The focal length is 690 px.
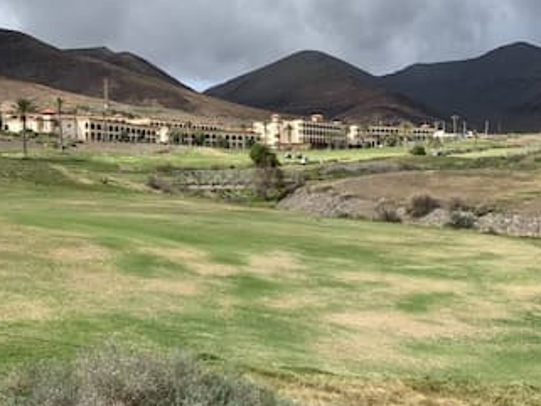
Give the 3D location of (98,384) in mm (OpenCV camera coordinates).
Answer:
(-1801, 1915, 7009)

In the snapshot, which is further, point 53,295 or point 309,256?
point 309,256

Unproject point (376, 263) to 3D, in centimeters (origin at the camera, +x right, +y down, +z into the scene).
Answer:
(383, 226, 2621)

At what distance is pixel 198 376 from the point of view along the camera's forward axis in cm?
740

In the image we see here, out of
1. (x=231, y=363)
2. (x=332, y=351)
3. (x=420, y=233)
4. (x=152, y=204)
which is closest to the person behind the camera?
(x=231, y=363)

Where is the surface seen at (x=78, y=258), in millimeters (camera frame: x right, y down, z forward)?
(-5497, 1601, 19103)

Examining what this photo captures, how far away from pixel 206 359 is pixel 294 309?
6285 mm

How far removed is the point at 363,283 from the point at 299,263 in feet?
9.97

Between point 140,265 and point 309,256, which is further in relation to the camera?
point 309,256

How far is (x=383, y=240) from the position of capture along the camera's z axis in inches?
1372

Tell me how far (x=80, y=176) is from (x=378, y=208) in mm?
34738

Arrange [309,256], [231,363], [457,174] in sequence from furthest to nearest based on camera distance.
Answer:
[457,174] > [309,256] > [231,363]

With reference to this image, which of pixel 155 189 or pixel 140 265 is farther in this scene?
pixel 155 189

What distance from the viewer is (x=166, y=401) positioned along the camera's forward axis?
22.4 feet

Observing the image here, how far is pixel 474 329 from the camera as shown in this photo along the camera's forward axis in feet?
57.6

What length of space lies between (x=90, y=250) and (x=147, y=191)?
49.1 metres

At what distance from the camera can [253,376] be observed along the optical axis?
35.8 feet

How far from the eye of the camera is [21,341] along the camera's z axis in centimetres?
1105

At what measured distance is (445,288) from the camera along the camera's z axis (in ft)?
73.1

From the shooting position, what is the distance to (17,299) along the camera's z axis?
14.0 metres

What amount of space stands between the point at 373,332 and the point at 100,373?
32.0ft

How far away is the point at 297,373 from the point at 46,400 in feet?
18.0

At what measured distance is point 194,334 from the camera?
13334 mm
